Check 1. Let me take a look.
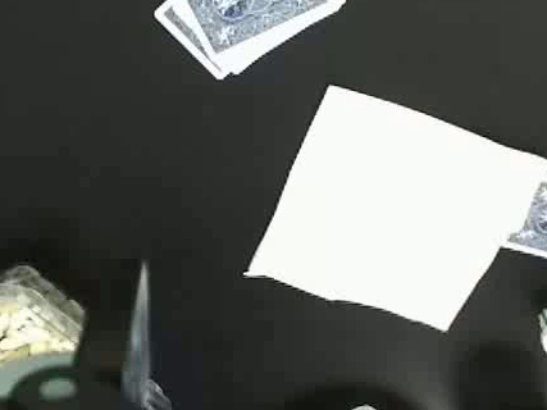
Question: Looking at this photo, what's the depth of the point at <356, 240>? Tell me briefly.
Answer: Around 68.4 centimeters.

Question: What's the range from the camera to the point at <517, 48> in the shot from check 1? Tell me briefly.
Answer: Estimated at 60.9 centimeters.

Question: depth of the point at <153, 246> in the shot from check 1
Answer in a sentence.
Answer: It's roughly 68.8 centimeters from the lens.

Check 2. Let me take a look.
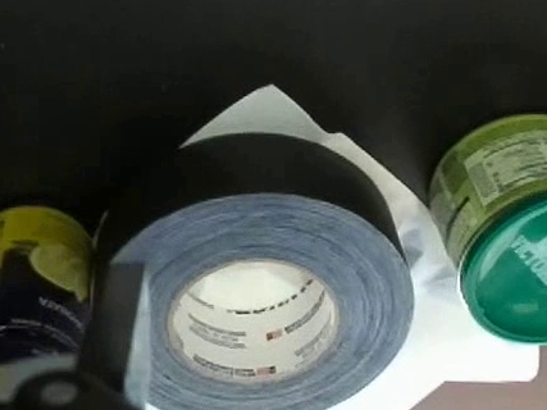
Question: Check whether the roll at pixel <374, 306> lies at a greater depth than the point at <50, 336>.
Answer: Yes.

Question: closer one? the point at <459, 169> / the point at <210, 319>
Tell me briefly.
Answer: Should be the point at <459, 169>.

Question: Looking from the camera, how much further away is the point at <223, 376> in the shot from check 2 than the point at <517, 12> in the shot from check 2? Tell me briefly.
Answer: 6.4 centimeters.

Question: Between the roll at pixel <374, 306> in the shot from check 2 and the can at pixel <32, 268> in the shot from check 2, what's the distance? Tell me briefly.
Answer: Approximately 15.8 centimeters.

